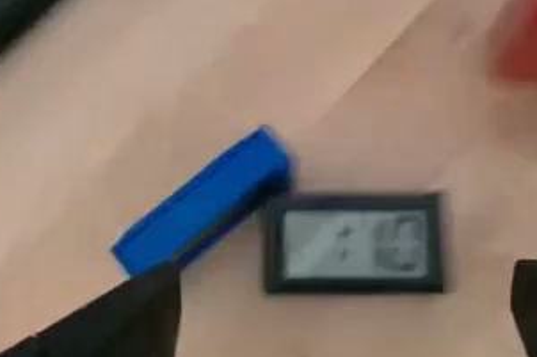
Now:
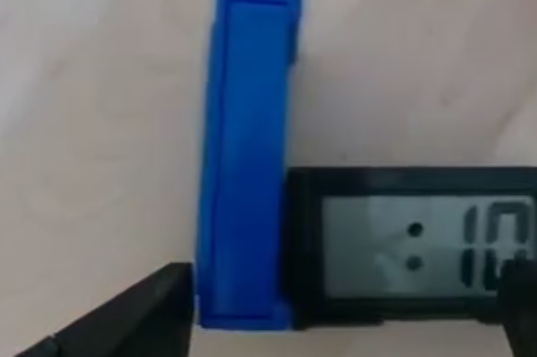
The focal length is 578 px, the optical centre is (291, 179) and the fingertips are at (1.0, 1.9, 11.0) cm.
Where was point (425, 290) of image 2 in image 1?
[352, 272]
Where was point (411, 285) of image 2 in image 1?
[342, 268]
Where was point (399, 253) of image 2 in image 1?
[334, 247]
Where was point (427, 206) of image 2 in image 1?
[353, 218]
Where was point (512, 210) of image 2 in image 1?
[410, 220]
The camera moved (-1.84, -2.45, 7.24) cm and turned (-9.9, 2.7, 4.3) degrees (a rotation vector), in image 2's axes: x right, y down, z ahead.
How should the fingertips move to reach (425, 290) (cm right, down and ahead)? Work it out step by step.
Same point in image 1: (352, 272)
Lens distortion: small
With the camera's turn undone = (352, 272) rotated by (9.9, -2.7, -4.3) degrees = (327, 168)
Shift in y = 168 - 290 = -122 px
Pixels from centre = 168 - 179 = -11 px
Depth = (focal length * move down - pixels from centre * move ahead) / shift = (578 * (-2.45) - (-11) * 7.24) / (-122) = (-1416.1 - (-79.64)) / (-122) = -1336.46 / (-122) = 11.0 cm
Right of the camera = (x - centre x) * depth / focal length = (425 - 291) * 11.0 / 578 = 2.6 cm
Down from the camera = (y - centre y) * depth / focal length = (290 - 179) * 11.0 / 578 = 2.1 cm
Offset = (right, down, depth) - fingertips = (2.6, 2.1, 11.0) - (1.0, 1.9, 11.0) = (1.6, 0.2, 0.0) cm
Between the fingers? yes
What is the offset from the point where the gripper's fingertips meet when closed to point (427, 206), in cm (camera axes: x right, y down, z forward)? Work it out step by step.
Same point in image 1: (353, 218)
Lens distortion: small
With the camera's turn undone = (353, 218) rotated by (9.9, -2.7, -4.3) degrees = (325, 114)
Shift in x = 325 - 427 = -102 px
Pixels from centre = 325 - 291 = 34 px
Depth = (focal length * move right - pixels from centre * move ahead) / shift = (578 * (-1.84) - 34 * 7.24) / (-102) = (-1063.52 - 246.16) / (-102) = -1309.68 / (-102) = 12.8 cm
Right of the camera = (x - centre x) * depth / focal length = (427 - 291) * 12.8 / 578 = 3.0 cm
Down from the camera = (y - centre y) * depth / focal length = (206 - 179) * 12.8 / 578 = 0.6 cm
Offset = (right, down, depth) - fingertips = (3.0, 0.6, 12.8) - (1.0, 1.9, 11.0) = (2.0, -1.3, 1.8) cm
Between the fingers? no
